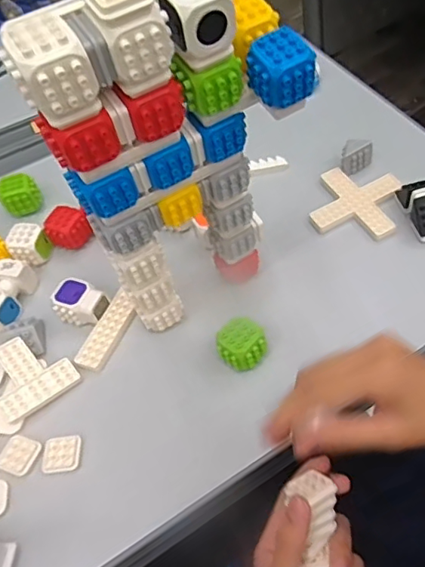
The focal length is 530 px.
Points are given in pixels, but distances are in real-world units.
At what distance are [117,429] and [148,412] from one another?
27 millimetres

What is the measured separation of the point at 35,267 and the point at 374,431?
385 mm

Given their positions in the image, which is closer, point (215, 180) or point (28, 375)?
point (215, 180)

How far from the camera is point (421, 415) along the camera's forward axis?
0.29 m

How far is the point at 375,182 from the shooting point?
1.775 feet

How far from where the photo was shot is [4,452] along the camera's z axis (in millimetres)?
441

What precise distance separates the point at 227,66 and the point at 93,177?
3.93 inches

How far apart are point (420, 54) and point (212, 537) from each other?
5.879 feet

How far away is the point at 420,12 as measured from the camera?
5.519ft

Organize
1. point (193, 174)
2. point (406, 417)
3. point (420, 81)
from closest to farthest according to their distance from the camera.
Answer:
point (406, 417), point (193, 174), point (420, 81)

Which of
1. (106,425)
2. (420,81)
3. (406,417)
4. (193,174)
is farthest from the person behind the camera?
(420,81)

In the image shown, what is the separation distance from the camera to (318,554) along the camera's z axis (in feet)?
1.09

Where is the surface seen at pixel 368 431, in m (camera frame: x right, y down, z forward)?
(0.093, 0.088, 0.298)

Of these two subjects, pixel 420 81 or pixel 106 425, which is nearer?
pixel 106 425

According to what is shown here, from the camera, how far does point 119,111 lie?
0.30 metres

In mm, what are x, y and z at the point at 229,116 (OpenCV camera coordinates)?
(13, -104, 343)

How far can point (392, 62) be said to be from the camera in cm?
186.8

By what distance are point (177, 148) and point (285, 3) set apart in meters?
2.31

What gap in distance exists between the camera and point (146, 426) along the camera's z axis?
0.44m

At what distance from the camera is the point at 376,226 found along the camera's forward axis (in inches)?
19.89

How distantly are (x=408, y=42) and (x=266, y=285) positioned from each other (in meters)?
1.66

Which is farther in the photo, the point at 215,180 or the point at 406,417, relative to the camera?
the point at 215,180

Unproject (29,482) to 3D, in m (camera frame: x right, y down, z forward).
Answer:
(-0.136, 0.154, 0.426)
